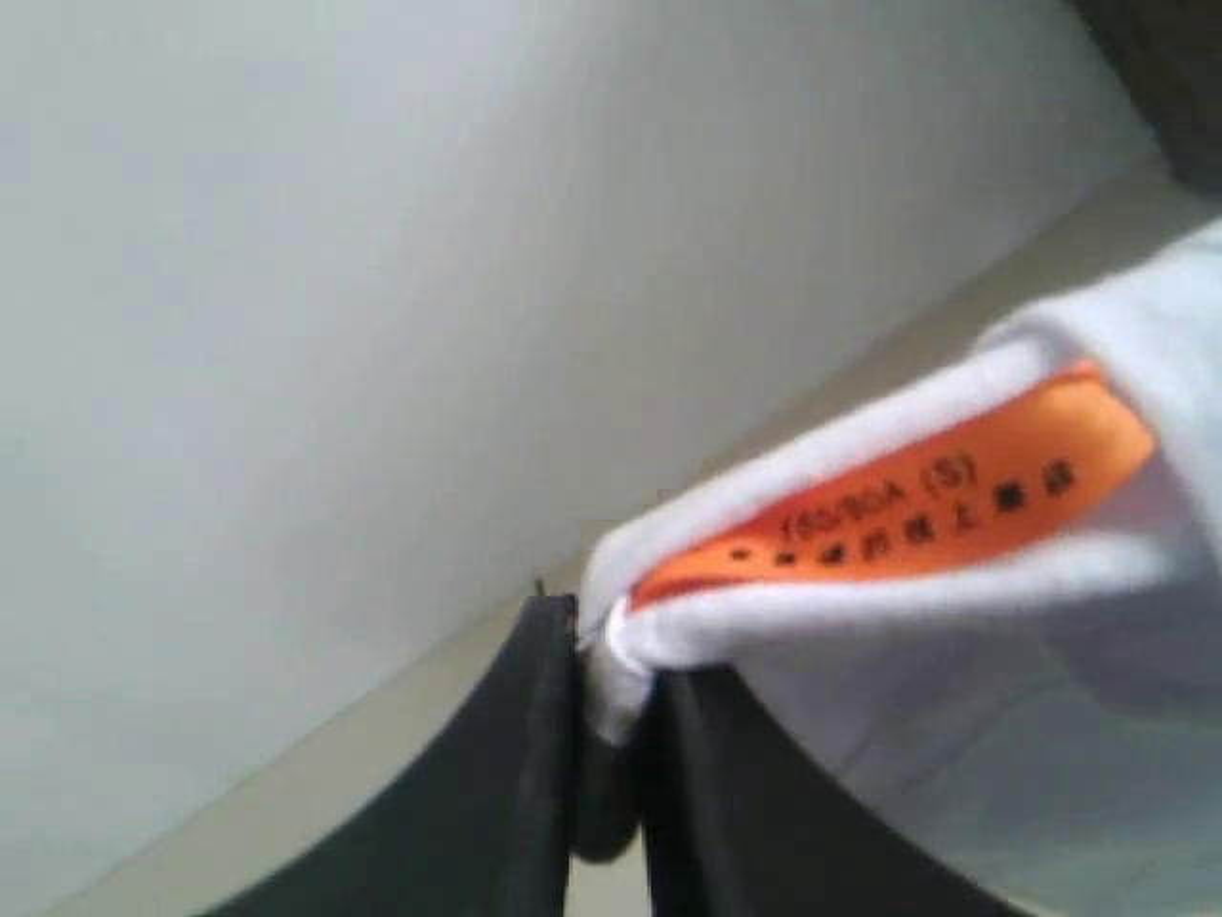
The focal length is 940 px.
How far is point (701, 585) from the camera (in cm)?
9.9
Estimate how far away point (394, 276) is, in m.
0.568
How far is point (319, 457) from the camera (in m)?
0.645
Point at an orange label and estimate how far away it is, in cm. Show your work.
Location: (898, 507)
Opposite edges: (865, 464), (917, 577)
Apparent size = √((917 − 865)² + (577 − 464)²) = 124 px
Actual size ≈ 1.3 cm
Depth = focal length × actual size ÷ apparent size = 940 × 1.3 ÷ 124 = 9.9 cm
